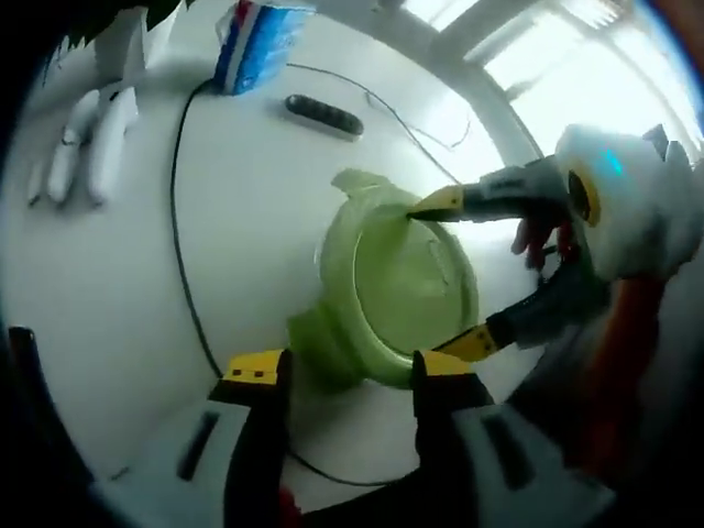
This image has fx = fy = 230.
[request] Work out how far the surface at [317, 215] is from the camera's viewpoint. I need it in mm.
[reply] Approximately 234 mm.
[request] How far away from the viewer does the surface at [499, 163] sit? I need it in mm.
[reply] Approximately 768 mm.
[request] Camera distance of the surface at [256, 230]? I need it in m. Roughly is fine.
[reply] Approximately 0.19 m.
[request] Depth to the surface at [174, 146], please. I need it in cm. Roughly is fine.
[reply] Approximately 16 cm.
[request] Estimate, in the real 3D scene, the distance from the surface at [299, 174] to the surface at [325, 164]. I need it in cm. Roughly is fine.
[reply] Approximately 4 cm.
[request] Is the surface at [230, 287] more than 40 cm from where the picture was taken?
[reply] No.
